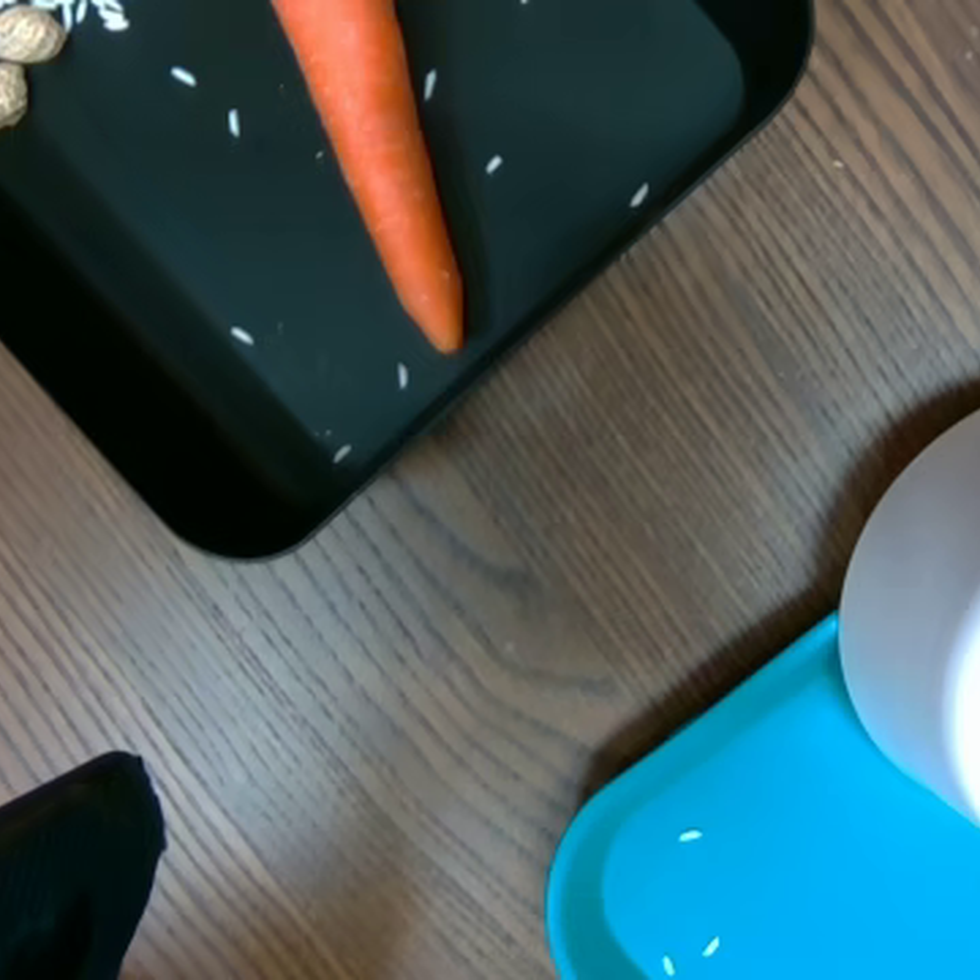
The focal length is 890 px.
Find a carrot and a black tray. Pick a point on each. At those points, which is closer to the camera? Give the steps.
Carrot: pixel (363, 83), depth ≈ 20.4 cm
Black tray: pixel (132, 232), depth ≈ 23.6 cm
Depths: 20.4 < 23.6
Closer: carrot
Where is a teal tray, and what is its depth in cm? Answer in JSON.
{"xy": [760, 858], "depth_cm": 24.5}
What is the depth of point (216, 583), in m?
0.25
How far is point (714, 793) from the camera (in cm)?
24.4
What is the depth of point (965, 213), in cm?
22.1
